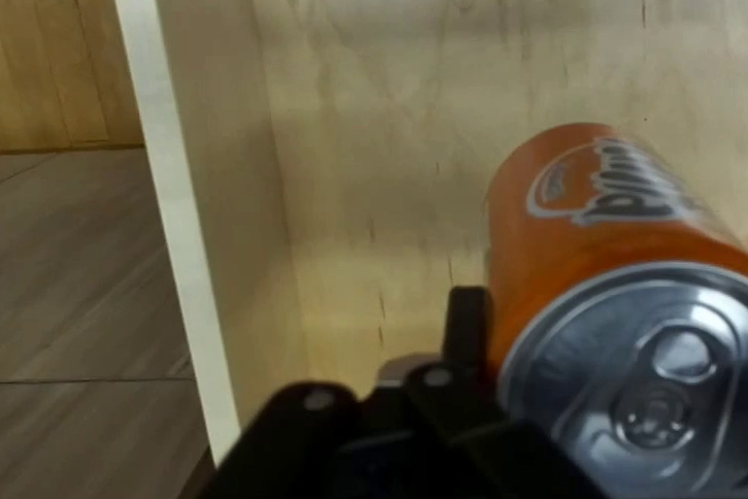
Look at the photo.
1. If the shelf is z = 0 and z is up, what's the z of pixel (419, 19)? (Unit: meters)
0.000
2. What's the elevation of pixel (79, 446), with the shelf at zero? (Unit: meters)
0.019
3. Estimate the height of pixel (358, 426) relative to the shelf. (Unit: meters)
0.226
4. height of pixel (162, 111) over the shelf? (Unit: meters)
0.091
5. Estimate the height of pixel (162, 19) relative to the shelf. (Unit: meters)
0.088
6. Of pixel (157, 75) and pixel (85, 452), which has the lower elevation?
pixel (85, 452)
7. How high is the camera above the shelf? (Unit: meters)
0.323
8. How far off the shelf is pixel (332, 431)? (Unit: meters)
0.232
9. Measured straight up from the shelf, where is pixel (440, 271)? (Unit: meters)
0.000
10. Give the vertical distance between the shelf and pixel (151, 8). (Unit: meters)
0.091
